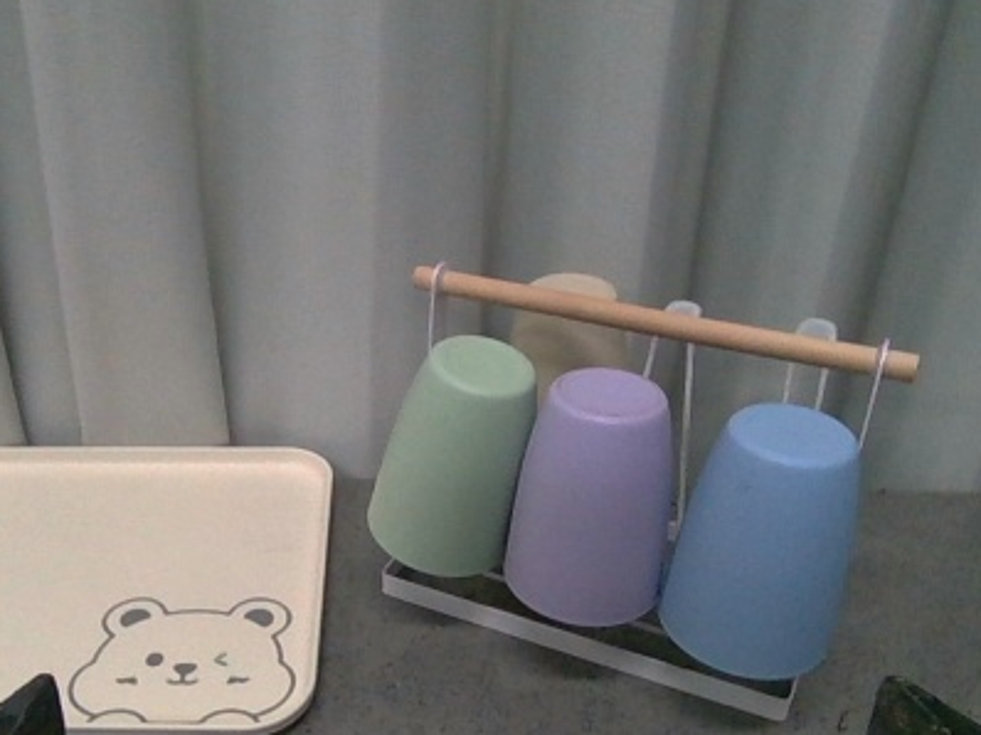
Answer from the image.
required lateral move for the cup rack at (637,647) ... right
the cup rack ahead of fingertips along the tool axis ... 32.4 cm
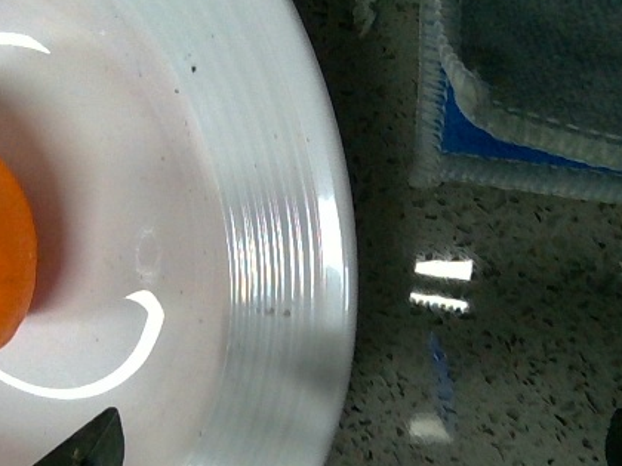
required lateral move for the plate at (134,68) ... left
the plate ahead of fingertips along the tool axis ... 6.6 cm
